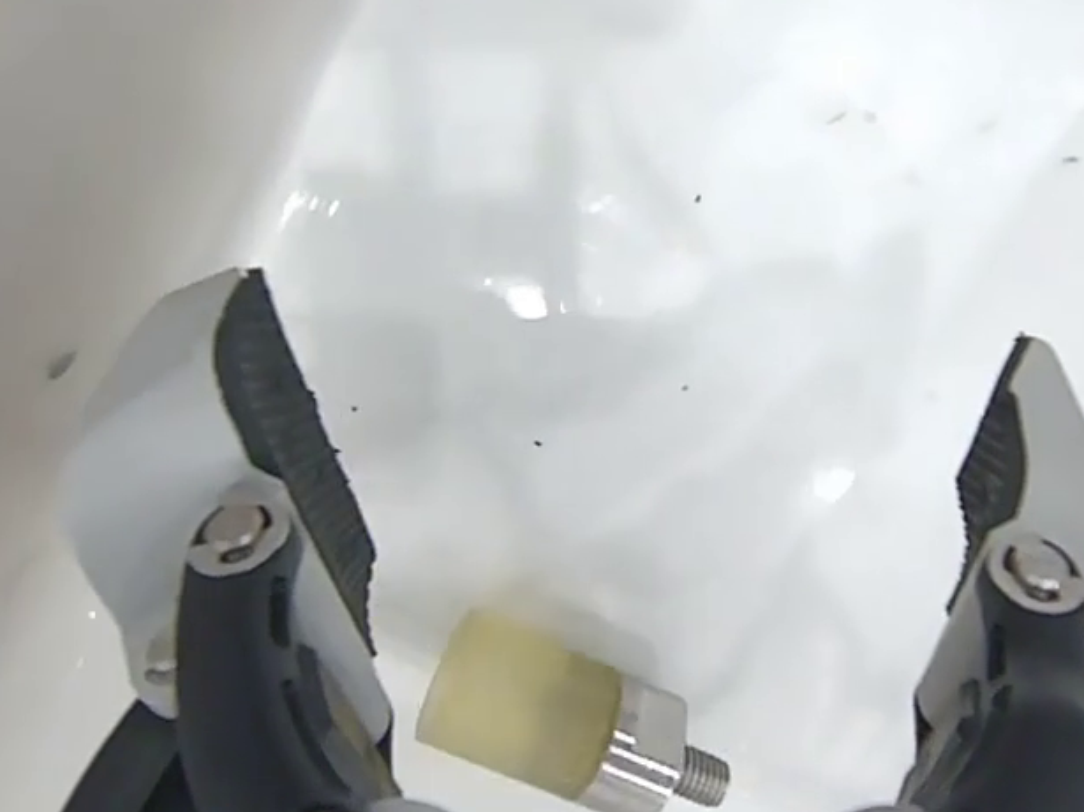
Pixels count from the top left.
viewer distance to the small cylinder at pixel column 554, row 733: 6.2 inches
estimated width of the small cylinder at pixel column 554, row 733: 1.0 inches
